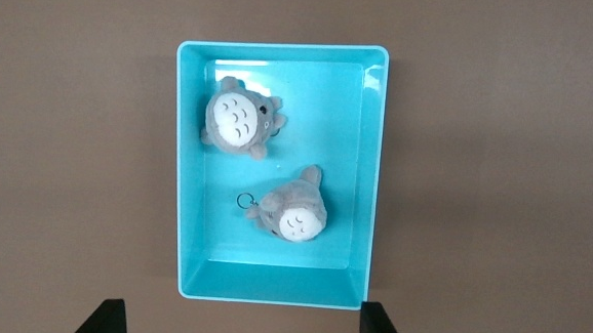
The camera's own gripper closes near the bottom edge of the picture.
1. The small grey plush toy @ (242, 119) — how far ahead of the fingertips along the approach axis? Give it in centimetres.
~34.5 centimetres
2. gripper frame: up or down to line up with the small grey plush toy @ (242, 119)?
up
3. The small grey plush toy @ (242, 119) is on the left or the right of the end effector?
left
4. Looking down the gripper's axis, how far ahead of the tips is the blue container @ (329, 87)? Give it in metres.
~0.405 metres
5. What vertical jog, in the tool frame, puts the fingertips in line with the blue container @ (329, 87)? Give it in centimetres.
up by 14.9 centimetres
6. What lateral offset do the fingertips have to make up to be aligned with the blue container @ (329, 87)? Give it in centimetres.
right by 9.6 centimetres
